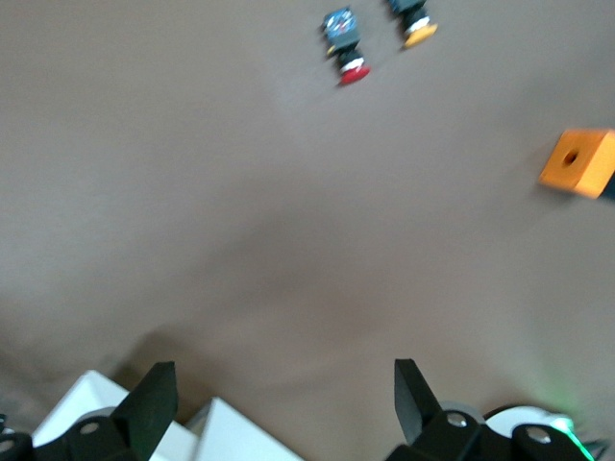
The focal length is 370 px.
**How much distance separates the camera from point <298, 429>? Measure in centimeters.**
62.2 cm.

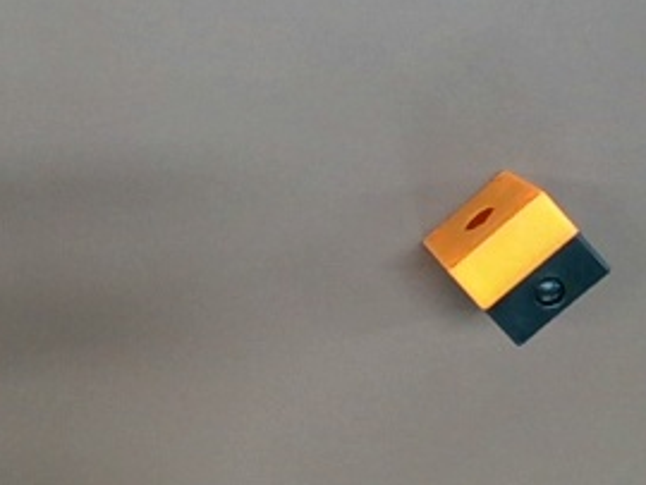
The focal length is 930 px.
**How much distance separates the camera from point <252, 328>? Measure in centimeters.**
63.1 cm.

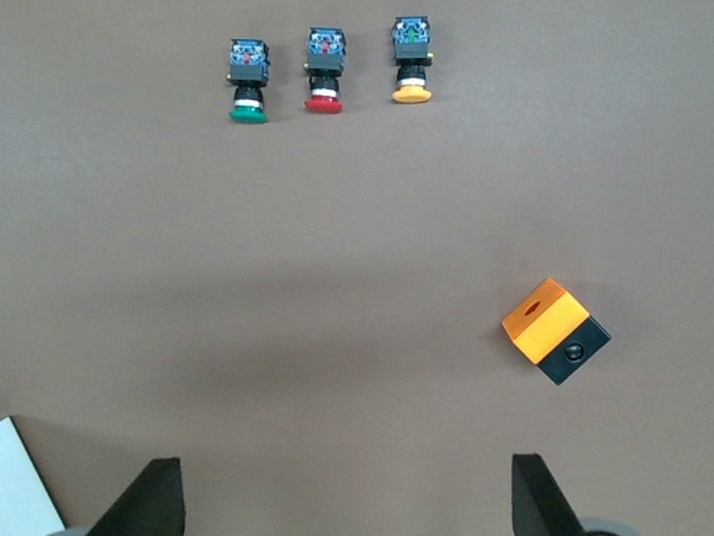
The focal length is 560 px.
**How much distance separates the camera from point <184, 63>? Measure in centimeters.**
59.5 cm.

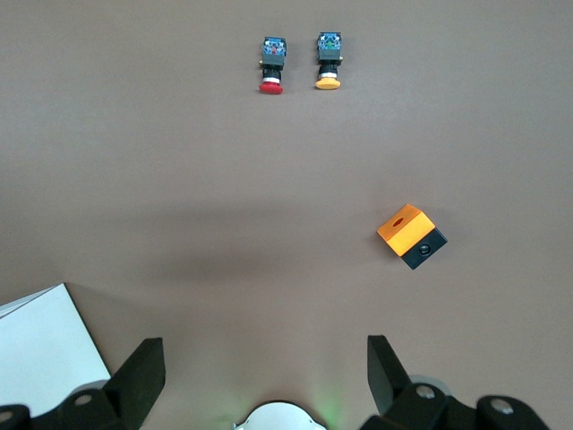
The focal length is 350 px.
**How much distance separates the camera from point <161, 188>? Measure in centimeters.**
60.5 cm.

